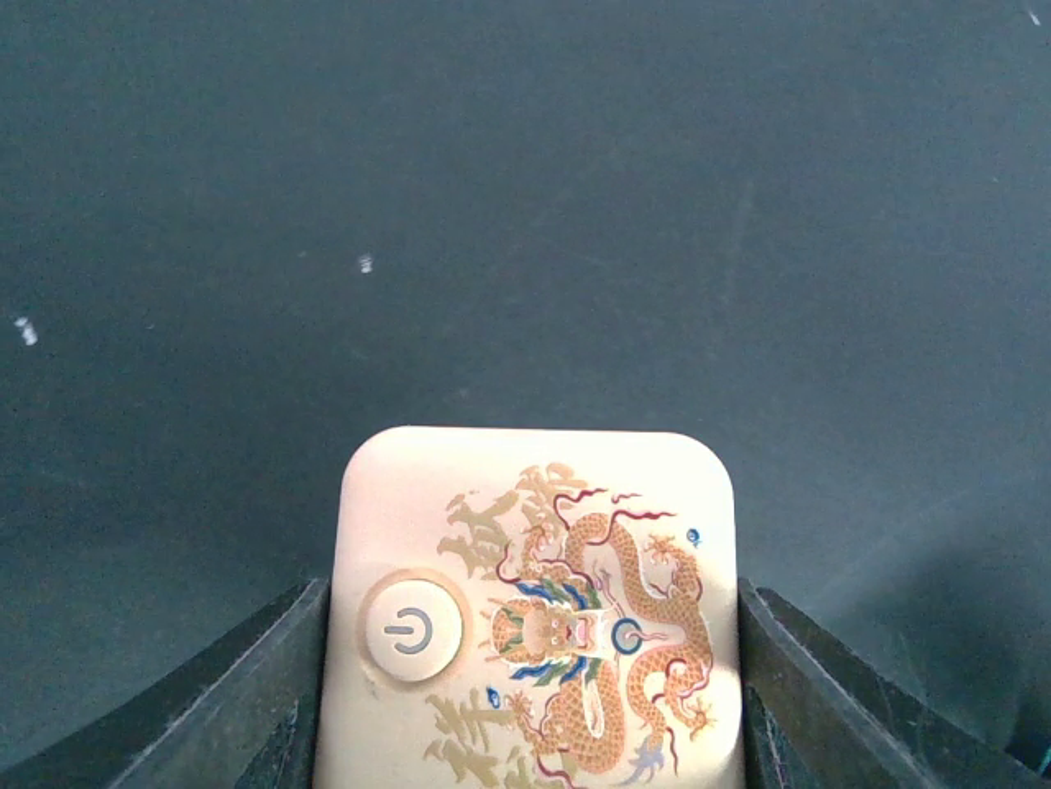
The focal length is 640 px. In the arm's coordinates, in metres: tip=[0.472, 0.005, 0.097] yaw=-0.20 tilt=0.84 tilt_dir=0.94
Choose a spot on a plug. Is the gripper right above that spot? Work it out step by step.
Plug: at (542, 493)
Where the gripper would land: (534, 608)
Offset right in the image ≈ -0.002 m
Offset up in the image ≈ 0.016 m
Image right, in the arm's axes = (cos(yaw), sin(yaw)) = (cos(-0.20), sin(-0.20)) = (0.980, -0.199)
Image up, in the arm's axes = (-sin(yaw), cos(yaw)) = (0.199, 0.980)
Move = offset right · image right + offset up · image up = -0.002 · (0.980, -0.199) + 0.016 · (0.199, 0.980) = (0.001, 0.016) m
Target = tip + move = (0.472, 0.005) + (0.001, 0.016) = (0.473, 0.021) m
Distance to move = √(0.001² + 0.016²) = 0.016 m
Lined up (within 0.02 m)? 0.016 < 0.02, so yes
